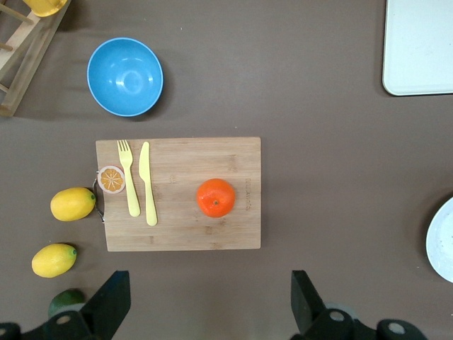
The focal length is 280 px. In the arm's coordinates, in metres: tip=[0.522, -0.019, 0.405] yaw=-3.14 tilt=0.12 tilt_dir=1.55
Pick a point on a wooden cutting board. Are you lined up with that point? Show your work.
Wooden cutting board: at (182, 162)
Going straight down, the gripper lands at: (224, 162)
Error right in the picture ≈ -0.084 m
Error up in the picture ≈ 0.001 m
Picture right, in the arm's axes = (cos(yaw), sin(yaw)) = (cos(-3.14), sin(-3.14)) = (-1.000, -0.002)
Picture up, in the arm's axes = (-sin(yaw), cos(yaw)) = (0.002, -1.000)
Move = error right · picture right + error up · picture up = -0.084 · (-1.000, -0.002) + 0.001 · (0.002, -1.000) = (0.084, -0.001) m
New position = tip + move = (0.522, -0.019) + (0.084, -0.001) = (0.606, -0.020) m
Length of the move = √(0.084² + (-0.001)²) = 0.084 m
Lined up (within 0.02 m)? 0.084 ≥ 0.02, so no
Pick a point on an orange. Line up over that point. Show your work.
Orange: at (216, 196)
Going straight down, the gripper lands at: (224, 162)
Error right in the picture ≈ -0.015 m
Error up in the picture ≈ -0.054 m
Picture right, in the arm's axes = (cos(yaw), sin(yaw)) = (cos(-3.14), sin(-3.14)) = (-1.000, -0.002)
Picture up, in the arm's axes = (-sin(yaw), cos(yaw)) = (0.002, -1.000)
Move = error right · picture right + error up · picture up = -0.015 · (-1.000, -0.002) + (-0.054) · (0.002, -1.000) = (0.015, 0.054) m
New position = tip + move = (0.522, -0.019) + (0.015, 0.054) = (0.537, 0.035) m
Length of the move = √(0.015² + 0.054²) = 0.056 m
Lined up to begin with (within 0.02 m)? 0.056 ≥ 0.02, so no
